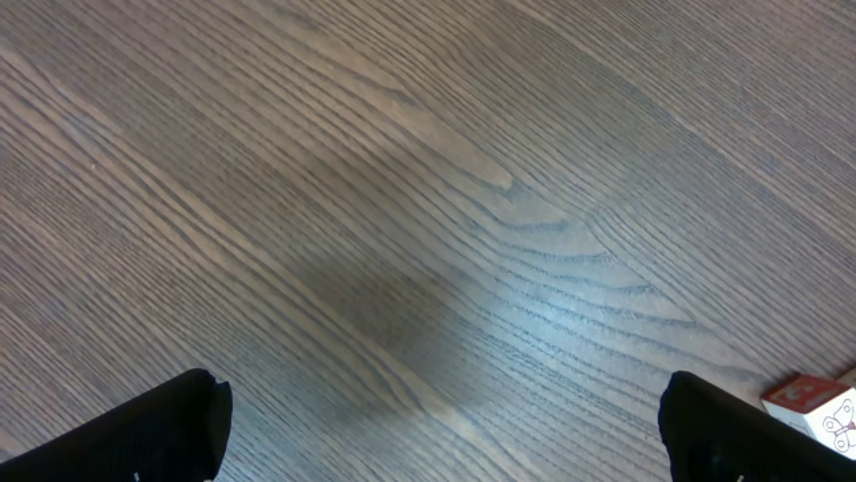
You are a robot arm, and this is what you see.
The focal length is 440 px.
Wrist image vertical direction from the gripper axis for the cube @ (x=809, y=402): Down.
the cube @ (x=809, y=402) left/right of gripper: Right.
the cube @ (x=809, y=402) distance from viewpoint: 225 mm.
